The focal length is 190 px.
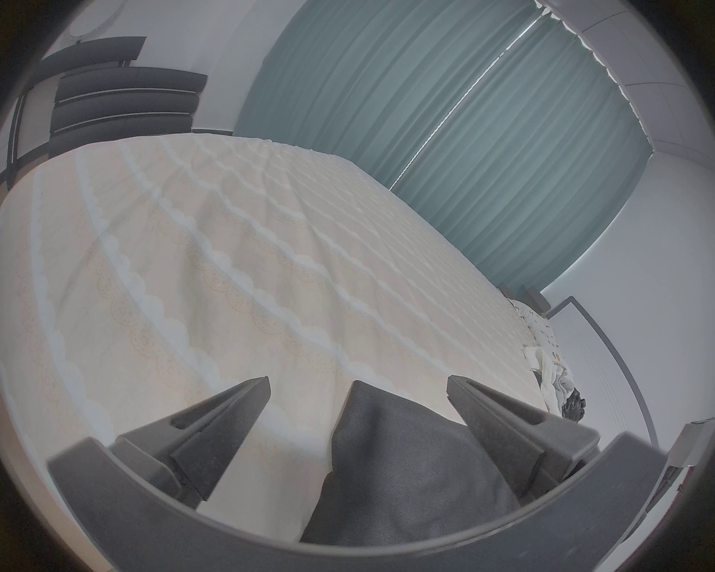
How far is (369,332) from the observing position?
20.5 cm

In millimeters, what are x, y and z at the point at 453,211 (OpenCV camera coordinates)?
(748, -579, 1345)

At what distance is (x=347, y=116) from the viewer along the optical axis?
1176mm

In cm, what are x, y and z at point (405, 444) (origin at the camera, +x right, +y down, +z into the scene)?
(3.9, 12.7, 12.5)

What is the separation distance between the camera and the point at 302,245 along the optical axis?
23.3 centimetres

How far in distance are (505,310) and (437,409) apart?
0.99m

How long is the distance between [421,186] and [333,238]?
134.1 cm

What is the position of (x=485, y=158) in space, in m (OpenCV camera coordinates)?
(0.933, -0.923, 1.074)

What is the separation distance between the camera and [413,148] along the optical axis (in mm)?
1190

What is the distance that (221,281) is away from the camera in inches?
5.53

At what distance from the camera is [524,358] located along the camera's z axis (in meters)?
0.56

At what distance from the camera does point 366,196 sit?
0.64m

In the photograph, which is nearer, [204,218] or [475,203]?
[204,218]

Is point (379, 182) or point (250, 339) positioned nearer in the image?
point (250, 339)

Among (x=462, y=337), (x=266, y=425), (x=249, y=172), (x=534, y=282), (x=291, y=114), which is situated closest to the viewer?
(x=266, y=425)

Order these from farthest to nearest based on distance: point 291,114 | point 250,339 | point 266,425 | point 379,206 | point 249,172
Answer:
point 291,114
point 379,206
point 249,172
point 250,339
point 266,425

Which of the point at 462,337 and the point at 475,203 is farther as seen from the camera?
the point at 475,203

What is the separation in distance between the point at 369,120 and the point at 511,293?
1.87 meters

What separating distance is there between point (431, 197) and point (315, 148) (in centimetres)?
102.4

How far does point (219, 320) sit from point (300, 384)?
2.97 inches

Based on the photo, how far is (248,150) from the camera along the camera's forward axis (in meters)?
0.35

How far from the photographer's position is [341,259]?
0.27 metres

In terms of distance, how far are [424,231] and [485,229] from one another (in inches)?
35.65
